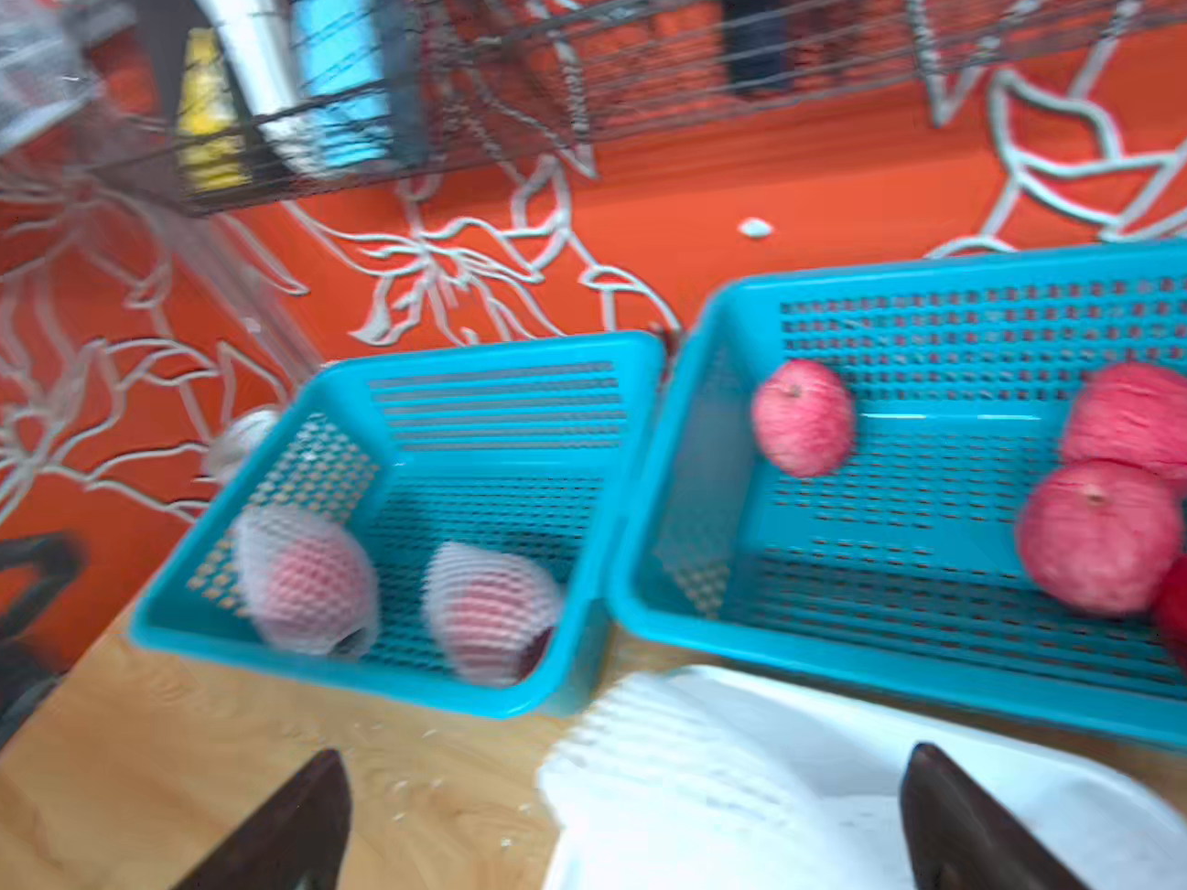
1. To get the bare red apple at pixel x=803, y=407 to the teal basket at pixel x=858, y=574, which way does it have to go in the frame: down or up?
down
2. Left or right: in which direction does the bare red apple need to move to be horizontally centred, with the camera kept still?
left
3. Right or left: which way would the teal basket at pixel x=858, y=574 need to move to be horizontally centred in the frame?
left
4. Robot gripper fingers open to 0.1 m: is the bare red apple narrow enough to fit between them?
yep
